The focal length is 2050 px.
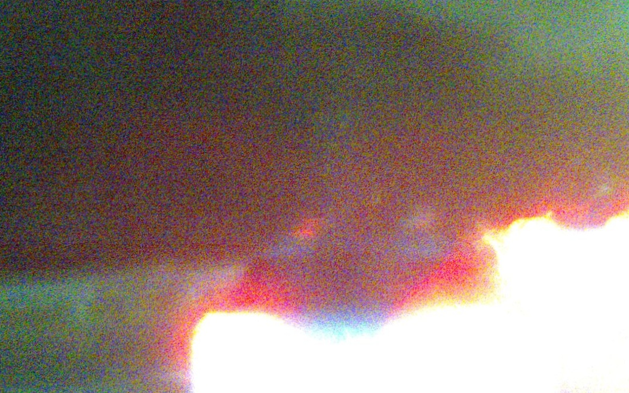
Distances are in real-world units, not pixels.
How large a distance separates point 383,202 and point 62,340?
60.8ft

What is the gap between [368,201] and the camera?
990 cm

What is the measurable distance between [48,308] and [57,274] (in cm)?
62

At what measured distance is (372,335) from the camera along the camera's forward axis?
31.9 ft

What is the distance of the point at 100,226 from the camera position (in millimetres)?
62910

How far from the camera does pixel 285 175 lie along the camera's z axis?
992cm

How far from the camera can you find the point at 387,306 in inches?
384

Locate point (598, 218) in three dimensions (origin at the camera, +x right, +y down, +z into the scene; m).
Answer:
(3.58, 0.28, 25.71)

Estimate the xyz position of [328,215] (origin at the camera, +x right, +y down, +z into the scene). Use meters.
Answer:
(0.07, 0.09, 9.95)

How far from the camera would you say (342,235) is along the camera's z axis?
10.2 metres

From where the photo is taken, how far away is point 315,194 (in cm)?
1001

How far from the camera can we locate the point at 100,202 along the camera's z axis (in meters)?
62.9

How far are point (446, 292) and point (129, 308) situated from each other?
2115 centimetres

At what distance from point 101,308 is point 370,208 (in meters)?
21.1

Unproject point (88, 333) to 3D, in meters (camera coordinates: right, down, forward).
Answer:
(-3.08, 1.86, 27.97)

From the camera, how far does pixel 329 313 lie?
979 centimetres
